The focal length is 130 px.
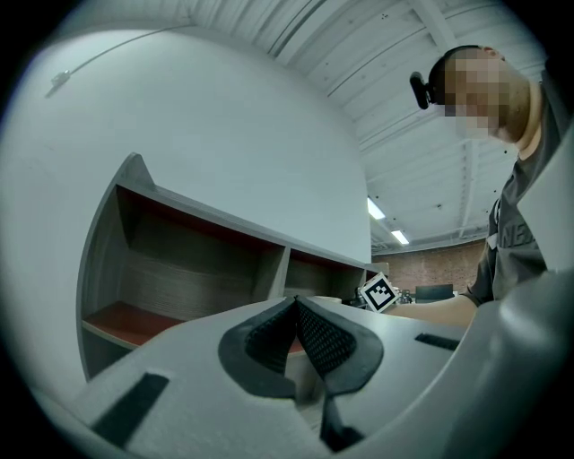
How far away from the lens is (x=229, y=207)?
13.39 inches

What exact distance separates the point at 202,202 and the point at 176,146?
7.40 inches

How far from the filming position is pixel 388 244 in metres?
4.309

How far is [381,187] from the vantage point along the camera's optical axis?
2102mm

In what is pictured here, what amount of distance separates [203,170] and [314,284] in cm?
48.6

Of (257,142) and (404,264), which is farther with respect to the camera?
(404,264)

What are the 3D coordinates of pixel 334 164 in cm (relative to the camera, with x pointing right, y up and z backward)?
(24.5, 36.2, -69.3)

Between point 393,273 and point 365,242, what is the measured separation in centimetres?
512.6

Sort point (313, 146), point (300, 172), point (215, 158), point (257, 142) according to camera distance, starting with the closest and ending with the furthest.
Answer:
1. point (215, 158)
2. point (257, 142)
3. point (300, 172)
4. point (313, 146)

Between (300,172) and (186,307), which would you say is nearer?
(186,307)

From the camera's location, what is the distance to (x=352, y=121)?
3.916 feet

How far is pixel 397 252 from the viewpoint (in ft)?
13.909

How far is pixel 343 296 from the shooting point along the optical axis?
0.436 m

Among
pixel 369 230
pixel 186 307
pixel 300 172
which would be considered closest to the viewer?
pixel 186 307

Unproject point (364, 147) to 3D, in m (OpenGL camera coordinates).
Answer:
(0.983, 1.085, -1.500)

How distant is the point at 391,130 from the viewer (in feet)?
3.813

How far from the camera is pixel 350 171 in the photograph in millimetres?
798

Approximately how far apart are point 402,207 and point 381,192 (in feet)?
2.627

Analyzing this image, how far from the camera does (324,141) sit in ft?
2.277

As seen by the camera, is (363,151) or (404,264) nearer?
(363,151)

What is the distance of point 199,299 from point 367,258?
795 mm

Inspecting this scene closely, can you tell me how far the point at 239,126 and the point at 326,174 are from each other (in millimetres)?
434

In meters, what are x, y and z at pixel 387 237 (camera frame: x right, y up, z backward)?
(3.192, -0.253, -3.870)
